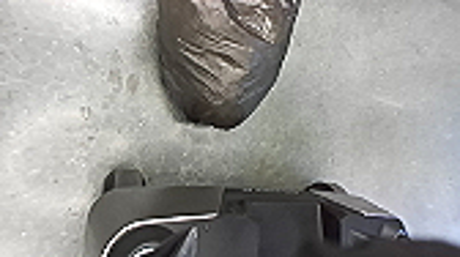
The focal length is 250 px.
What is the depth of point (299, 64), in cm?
80.3
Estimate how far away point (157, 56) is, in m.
0.58
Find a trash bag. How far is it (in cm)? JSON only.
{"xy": [223, 64], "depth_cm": 45.2}
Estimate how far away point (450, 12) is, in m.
1.24
